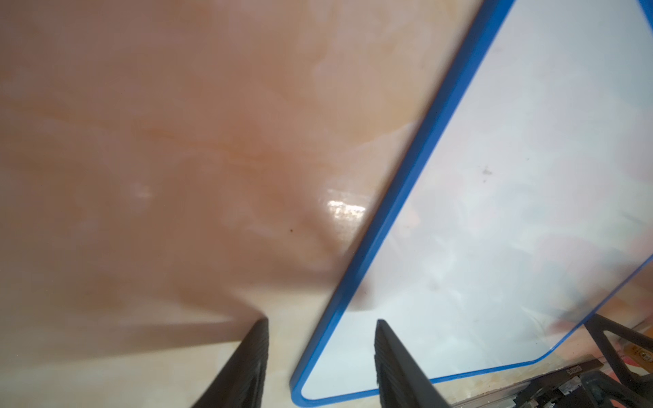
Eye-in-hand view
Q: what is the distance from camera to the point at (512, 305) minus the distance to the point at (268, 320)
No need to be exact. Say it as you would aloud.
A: six centimetres
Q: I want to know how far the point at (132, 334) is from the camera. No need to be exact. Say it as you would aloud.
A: eight centimetres
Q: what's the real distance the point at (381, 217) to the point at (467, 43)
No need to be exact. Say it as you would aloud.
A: five centimetres
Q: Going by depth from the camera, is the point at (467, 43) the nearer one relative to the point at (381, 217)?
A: yes
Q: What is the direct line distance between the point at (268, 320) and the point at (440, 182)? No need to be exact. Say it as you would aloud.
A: eight centimetres
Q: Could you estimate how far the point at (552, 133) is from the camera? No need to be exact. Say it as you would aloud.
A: eight centimetres
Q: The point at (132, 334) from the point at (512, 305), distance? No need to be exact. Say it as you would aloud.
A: twenty centimetres
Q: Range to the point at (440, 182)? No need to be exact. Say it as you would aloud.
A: eight centimetres
